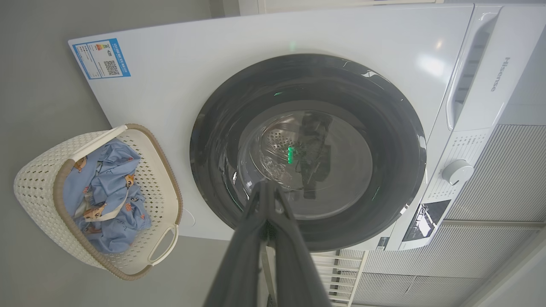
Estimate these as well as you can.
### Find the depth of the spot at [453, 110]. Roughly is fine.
about 347 millimetres

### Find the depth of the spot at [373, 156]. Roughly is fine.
about 411 millimetres

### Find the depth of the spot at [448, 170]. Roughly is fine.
about 409 millimetres

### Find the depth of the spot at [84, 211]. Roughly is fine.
about 376 millimetres

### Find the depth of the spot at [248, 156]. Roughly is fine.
about 485 millimetres

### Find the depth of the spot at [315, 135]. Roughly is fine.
about 455 millimetres

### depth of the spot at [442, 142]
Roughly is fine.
about 381 millimetres

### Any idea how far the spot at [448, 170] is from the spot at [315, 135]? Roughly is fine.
about 271 millimetres

